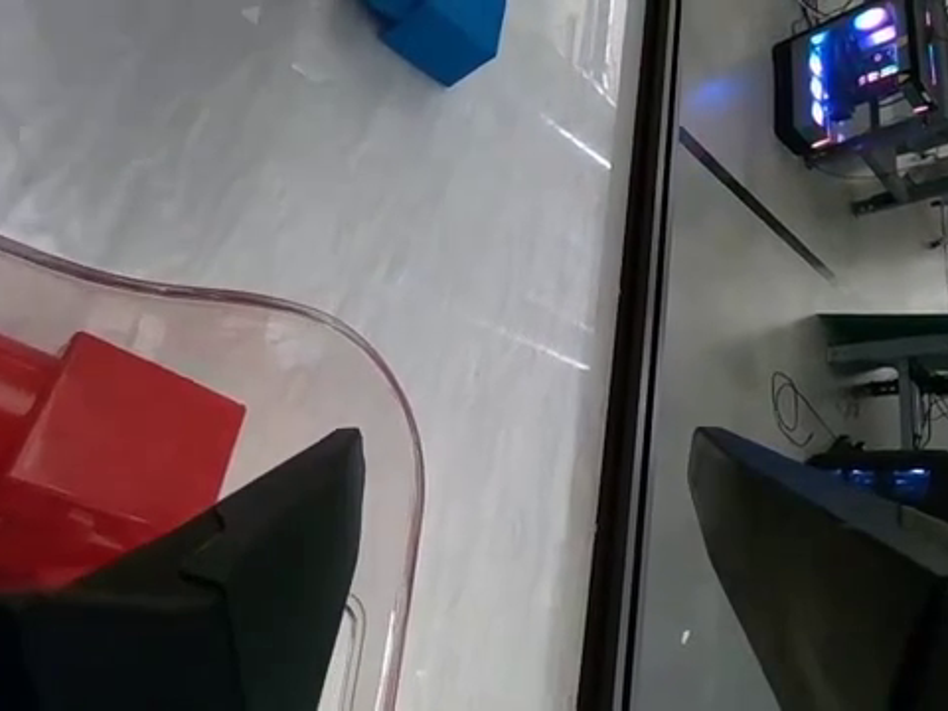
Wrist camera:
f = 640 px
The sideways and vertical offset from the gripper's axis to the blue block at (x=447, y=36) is 0.7 in left and 3.5 in up.
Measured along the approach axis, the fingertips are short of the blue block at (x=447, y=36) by 8.0 in.
